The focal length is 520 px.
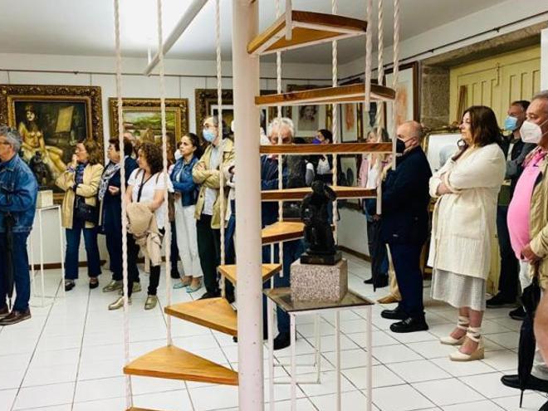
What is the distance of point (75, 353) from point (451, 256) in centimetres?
252

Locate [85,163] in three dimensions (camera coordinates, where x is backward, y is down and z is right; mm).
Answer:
(-5122, -423, -1881)

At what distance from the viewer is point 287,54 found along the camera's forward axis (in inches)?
248

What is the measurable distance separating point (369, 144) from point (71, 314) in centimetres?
342

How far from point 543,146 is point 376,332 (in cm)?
176

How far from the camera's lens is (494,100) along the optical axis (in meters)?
4.70

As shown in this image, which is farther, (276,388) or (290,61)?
(290,61)

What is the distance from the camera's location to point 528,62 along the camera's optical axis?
14.1 ft

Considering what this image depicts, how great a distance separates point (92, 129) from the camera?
6.13 metres

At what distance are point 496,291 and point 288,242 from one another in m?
2.29

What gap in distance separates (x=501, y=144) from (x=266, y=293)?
2258 millimetres

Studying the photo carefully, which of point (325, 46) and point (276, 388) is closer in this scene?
point (276, 388)

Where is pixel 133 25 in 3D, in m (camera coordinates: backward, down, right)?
(-4.55, -1.60, -1.25)

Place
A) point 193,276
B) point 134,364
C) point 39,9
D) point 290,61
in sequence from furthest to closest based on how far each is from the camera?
point 290,61 → point 193,276 → point 39,9 → point 134,364

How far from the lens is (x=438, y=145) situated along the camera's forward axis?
472cm

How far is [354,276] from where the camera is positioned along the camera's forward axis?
18.0ft

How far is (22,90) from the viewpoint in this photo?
587cm

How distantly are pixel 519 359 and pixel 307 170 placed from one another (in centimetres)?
174

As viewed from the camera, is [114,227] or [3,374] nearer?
[3,374]

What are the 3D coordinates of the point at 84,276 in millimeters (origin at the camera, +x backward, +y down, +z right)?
(-5778, 796, -2141)

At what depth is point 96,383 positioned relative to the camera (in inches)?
116

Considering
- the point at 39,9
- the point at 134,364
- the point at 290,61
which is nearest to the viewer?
the point at 134,364

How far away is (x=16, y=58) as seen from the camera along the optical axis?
19.3 feet
